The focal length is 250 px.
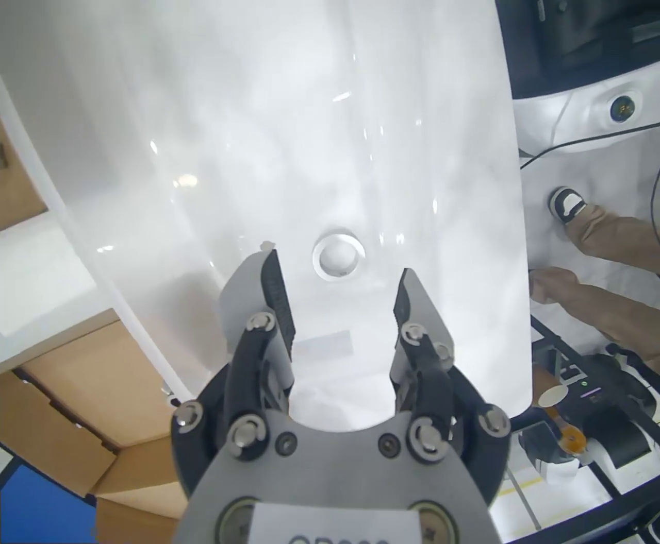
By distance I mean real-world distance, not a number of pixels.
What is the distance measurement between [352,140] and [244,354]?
7.31 inches

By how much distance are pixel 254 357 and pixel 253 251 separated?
167 mm

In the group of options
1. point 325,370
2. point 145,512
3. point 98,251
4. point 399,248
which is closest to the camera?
point 98,251

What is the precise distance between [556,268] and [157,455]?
48.83 inches

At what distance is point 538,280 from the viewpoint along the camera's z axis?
2.900 ft

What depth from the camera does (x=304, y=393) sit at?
1.058 ft

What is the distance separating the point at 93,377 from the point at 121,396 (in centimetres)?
4.2

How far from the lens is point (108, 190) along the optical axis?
6.25 inches

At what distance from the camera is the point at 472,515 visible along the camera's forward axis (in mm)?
47

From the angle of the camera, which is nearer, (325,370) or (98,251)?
(98,251)

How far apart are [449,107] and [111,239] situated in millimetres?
264

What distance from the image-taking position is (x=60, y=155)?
13.4 cm

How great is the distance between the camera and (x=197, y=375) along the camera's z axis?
0.189 m

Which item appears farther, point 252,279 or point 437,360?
point 252,279

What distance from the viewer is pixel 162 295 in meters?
0.181

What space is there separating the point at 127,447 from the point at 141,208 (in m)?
0.387

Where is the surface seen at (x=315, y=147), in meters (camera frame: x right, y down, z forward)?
(-0.009, -0.103, 0.200)

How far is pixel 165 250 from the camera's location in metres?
0.196

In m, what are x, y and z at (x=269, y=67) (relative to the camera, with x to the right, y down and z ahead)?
(-0.042, -0.151, 0.174)

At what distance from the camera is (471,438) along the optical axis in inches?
2.68

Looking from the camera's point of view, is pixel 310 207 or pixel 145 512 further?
pixel 145 512

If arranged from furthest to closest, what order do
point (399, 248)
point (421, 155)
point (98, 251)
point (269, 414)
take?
point (399, 248), point (421, 155), point (98, 251), point (269, 414)

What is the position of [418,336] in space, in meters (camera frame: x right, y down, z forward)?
(0.034, 0.024, 0.091)
